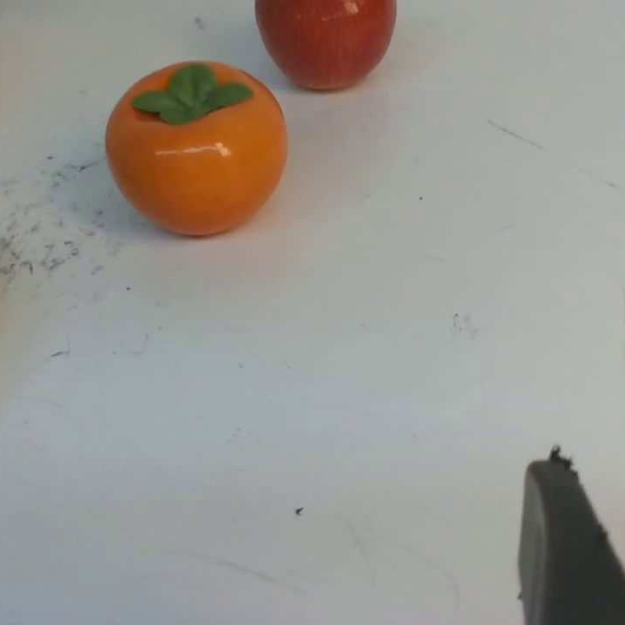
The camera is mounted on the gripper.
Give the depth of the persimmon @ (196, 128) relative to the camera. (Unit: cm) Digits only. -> 33.5
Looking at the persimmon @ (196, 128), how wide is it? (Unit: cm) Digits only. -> 8.0
